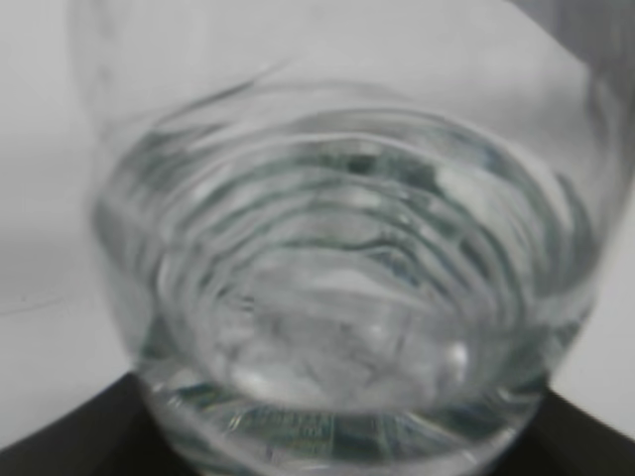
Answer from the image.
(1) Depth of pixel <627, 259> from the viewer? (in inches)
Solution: 8.7 in
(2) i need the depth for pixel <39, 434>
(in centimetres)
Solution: 7.1 cm
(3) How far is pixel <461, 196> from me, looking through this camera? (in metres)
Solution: 0.263 m
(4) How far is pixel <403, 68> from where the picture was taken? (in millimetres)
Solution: 340 mm
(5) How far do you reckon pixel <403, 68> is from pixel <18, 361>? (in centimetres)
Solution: 28.2 cm
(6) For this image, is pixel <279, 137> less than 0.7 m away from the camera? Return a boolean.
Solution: true
